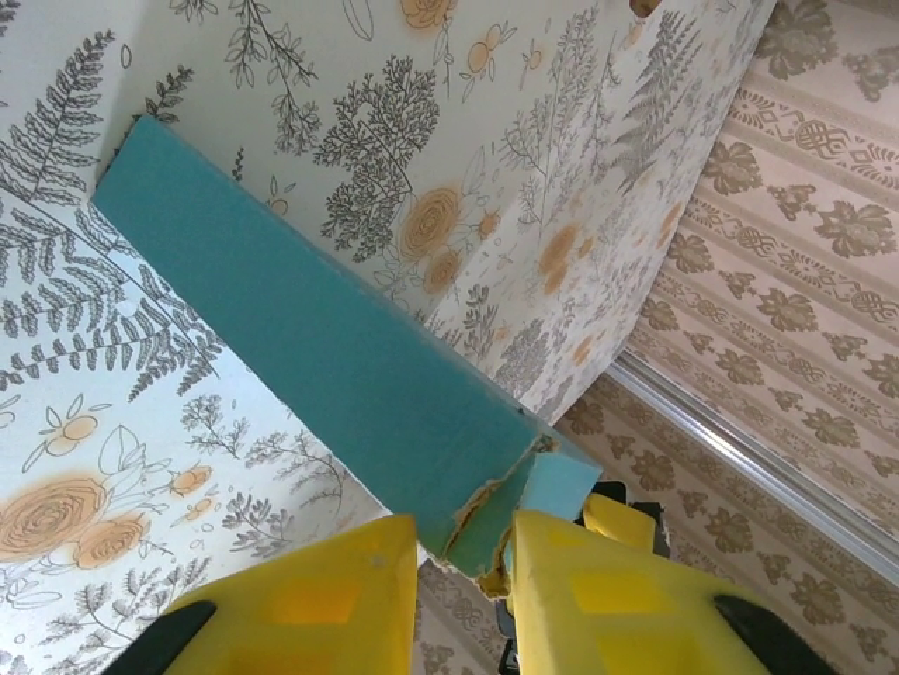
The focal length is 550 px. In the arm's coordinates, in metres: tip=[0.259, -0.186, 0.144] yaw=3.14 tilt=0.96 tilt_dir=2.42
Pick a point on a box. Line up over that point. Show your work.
Box: pixel (323, 338)
Going straight down, the gripper lands at: (352, 434)
Error right in the image ≈ 0.010 m, ignoring height (the point only appears left of the landing spot because of the viewpoint)
Error up in the image ≈ 0.005 m
Image right, in the arm's axes = (cos(yaw), sin(yaw)) = (cos(3.14), sin(3.14)) = (-1.000, 0.002)
Image up, in the arm's axes = (-sin(yaw), cos(yaw)) = (-0.002, -1.000)
Move = error right × image right + error up × image up = 0.010 × (-1.000, 0.002) + 0.005 × (-0.002, -1.000) = (-0.010, -0.005) m
New position = tip + move = (0.259, -0.186) + (-0.010, -0.005) = (0.249, -0.191) m
Distance to move = √((-0.010)² + (-0.005)²) = 0.011 m
Already lined up (within 0.02 m)? 0.011 < 0.02, so yes
